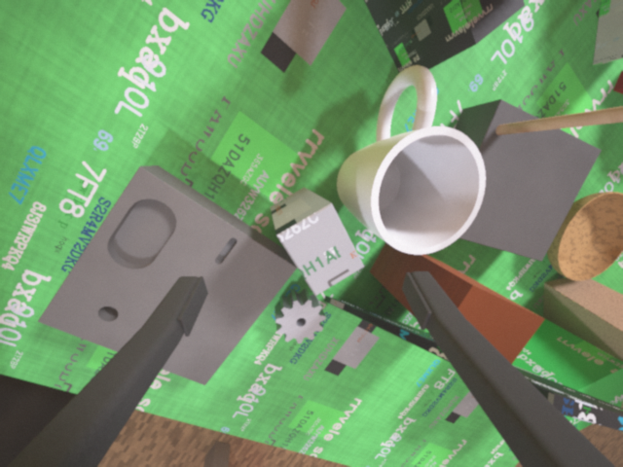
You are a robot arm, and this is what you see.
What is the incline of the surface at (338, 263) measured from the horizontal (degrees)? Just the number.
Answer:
0
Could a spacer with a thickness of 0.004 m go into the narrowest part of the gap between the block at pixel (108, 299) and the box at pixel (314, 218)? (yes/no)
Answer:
Yes.
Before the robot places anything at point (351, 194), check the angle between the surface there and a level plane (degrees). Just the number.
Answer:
86
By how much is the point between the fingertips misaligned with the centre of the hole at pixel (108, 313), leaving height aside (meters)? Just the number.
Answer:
0.139
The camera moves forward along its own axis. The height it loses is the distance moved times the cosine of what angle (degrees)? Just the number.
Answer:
20
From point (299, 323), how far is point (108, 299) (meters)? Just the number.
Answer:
0.146
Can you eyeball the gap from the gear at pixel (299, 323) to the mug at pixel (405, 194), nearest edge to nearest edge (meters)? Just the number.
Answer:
0.081
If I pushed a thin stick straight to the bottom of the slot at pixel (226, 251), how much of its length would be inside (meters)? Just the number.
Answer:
0.006
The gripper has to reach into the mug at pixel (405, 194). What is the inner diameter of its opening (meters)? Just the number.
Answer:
0.064
